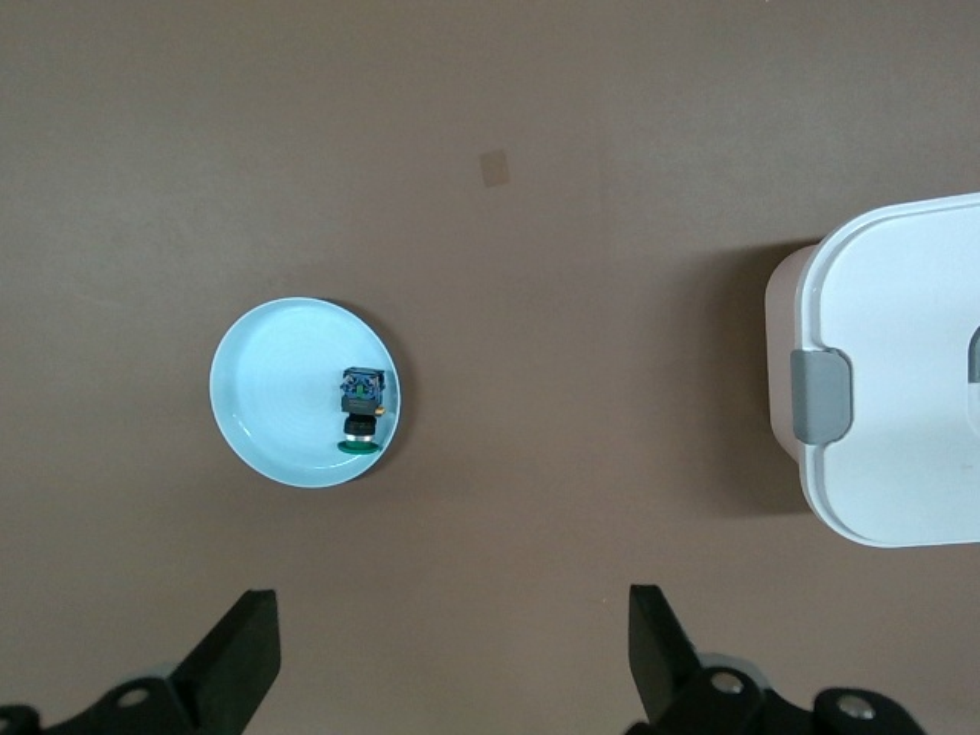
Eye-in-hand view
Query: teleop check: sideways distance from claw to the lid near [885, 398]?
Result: right: 26.9 centimeters
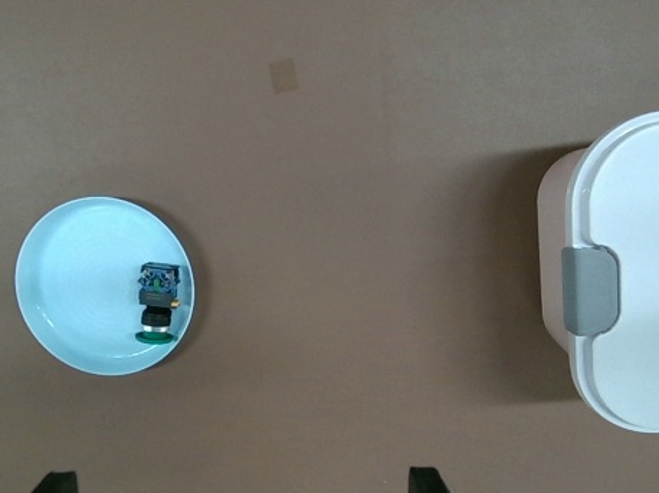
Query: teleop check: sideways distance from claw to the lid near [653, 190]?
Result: right: 26.5 centimeters
